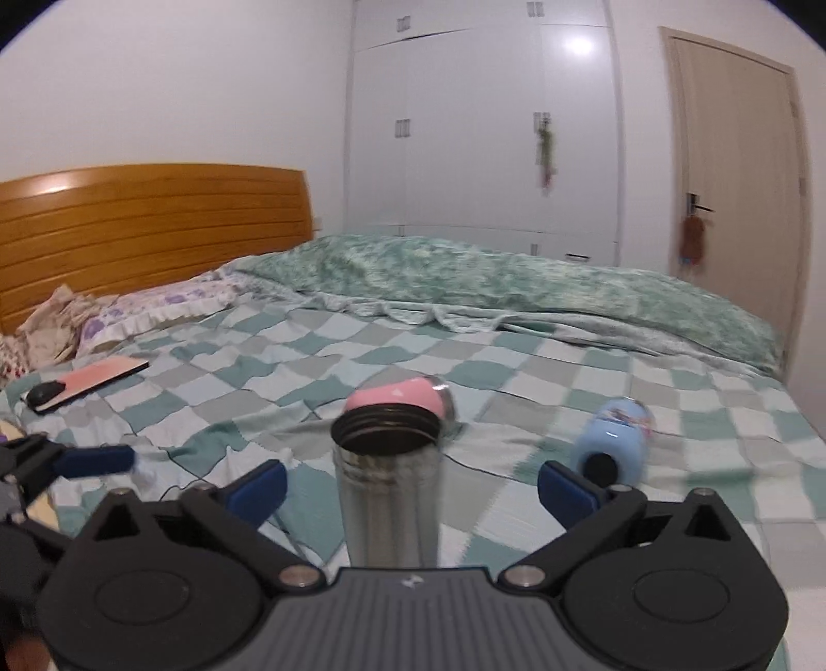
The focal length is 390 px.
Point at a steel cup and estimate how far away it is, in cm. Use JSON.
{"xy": [387, 485], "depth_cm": 19.0}
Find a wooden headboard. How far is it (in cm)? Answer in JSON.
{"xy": [150, 227], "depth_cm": 115.7}
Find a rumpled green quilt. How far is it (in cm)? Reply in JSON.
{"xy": [517, 289], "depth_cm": 94.2}
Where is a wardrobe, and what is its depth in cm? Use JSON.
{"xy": [480, 129], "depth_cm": 184.8}
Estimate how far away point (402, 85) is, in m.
1.93
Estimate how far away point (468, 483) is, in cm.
38.2
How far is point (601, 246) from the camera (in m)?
1.80
